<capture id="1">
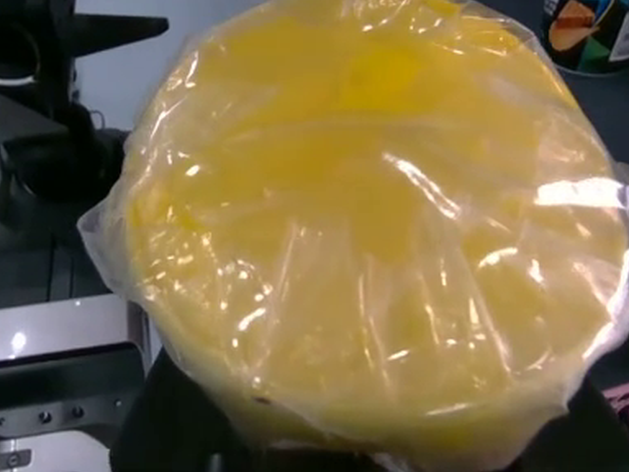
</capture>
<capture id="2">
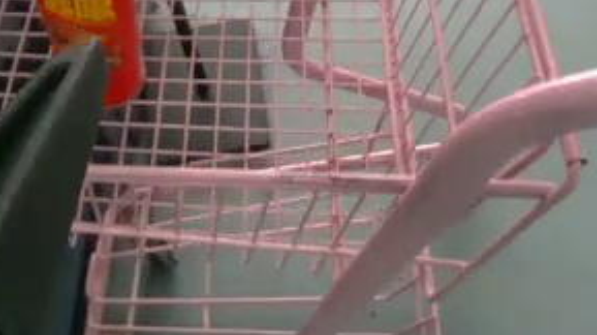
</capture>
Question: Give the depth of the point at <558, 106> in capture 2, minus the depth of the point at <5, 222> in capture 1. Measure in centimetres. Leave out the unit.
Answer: -26.4

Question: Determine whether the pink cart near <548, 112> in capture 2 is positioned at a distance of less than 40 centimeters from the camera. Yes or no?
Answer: yes

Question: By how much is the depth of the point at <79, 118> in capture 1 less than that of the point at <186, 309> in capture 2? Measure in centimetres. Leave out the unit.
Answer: 55.2

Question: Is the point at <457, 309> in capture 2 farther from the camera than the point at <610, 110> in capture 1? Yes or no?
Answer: yes

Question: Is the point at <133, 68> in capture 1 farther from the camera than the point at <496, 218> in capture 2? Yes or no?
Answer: yes

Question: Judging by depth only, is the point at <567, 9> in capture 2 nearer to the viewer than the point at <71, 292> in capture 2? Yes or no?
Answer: no

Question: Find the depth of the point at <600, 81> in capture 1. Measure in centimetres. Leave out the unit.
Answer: 32.2

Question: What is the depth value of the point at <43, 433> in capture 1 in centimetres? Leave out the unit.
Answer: 42.9

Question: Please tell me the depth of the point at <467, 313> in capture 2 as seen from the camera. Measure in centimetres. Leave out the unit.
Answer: 105.5

